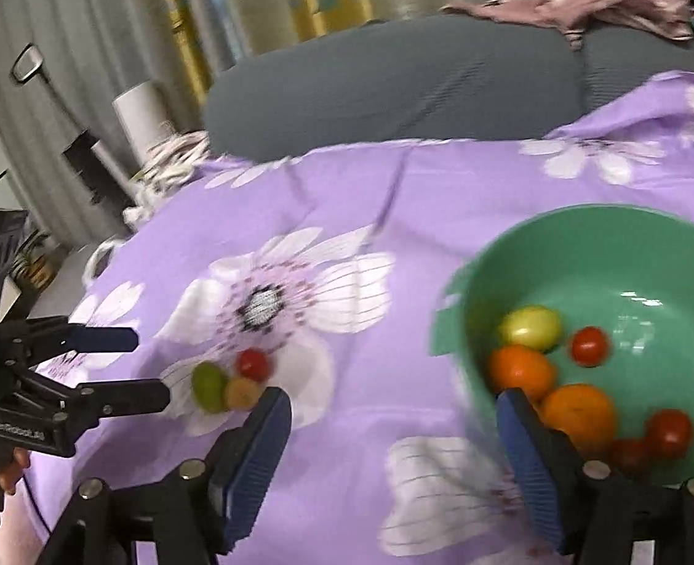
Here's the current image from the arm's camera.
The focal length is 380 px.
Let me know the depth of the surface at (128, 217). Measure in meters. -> 0.986 metres
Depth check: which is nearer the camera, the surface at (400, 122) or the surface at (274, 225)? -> the surface at (274, 225)
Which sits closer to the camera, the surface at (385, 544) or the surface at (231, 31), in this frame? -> the surface at (385, 544)
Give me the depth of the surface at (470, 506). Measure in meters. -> 0.144 metres
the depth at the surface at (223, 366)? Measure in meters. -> 0.311 metres
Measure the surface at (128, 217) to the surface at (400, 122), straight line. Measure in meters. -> 0.847 metres
